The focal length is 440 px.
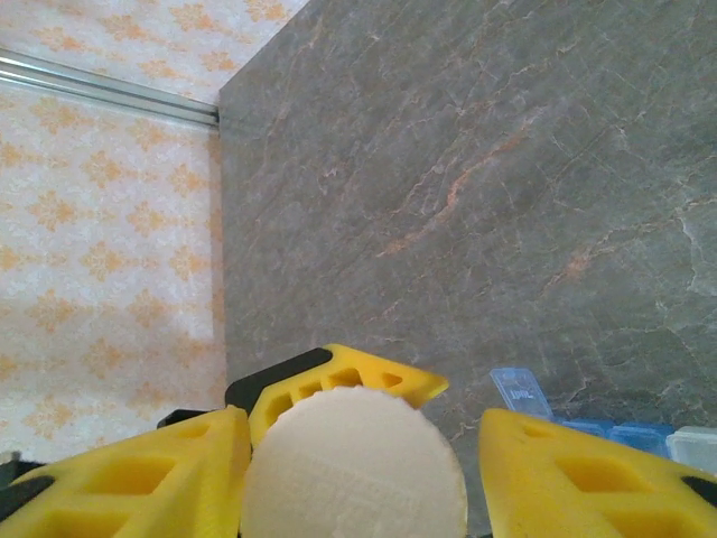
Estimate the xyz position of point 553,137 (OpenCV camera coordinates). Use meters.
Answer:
(0.127, -0.085, 0.290)

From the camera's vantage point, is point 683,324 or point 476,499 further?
point 476,499

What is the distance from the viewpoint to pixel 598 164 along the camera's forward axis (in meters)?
0.268

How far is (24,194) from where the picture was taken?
1.960ft

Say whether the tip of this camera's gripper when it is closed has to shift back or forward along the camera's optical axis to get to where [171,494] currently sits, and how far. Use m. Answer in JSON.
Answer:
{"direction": "back", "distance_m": 0.034}

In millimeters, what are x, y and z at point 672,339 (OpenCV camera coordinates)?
(169, 40, 237)

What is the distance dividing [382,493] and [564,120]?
0.919ft

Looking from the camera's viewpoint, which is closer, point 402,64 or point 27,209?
point 402,64

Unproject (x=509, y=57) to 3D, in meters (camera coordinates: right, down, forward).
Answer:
(0.106, -0.151, 0.316)

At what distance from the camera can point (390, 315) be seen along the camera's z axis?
0.404 metres

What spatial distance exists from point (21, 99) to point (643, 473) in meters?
0.794

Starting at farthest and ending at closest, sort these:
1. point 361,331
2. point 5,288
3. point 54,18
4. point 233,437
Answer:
point 5,288, point 54,18, point 361,331, point 233,437

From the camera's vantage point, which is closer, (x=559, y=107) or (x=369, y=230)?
(x=559, y=107)

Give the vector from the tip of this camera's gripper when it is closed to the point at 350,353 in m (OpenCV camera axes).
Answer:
(-0.005, -0.006, 0.050)

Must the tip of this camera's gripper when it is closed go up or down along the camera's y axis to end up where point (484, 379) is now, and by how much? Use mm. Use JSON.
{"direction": "down", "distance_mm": 50}

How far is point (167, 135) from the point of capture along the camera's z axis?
73.7cm

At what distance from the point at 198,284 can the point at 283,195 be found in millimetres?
291

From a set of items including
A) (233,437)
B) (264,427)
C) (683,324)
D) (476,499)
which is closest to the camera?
(233,437)

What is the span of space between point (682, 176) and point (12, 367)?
73.8cm

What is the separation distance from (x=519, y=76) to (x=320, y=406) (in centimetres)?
30.2

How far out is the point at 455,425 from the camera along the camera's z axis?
13.63 inches

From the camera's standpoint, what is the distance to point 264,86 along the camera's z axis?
0.595m

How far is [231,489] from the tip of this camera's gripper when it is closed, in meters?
0.029

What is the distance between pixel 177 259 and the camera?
2.383 feet

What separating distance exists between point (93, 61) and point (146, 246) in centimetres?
27.4

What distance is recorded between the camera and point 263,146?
596 mm

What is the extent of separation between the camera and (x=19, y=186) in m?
0.594
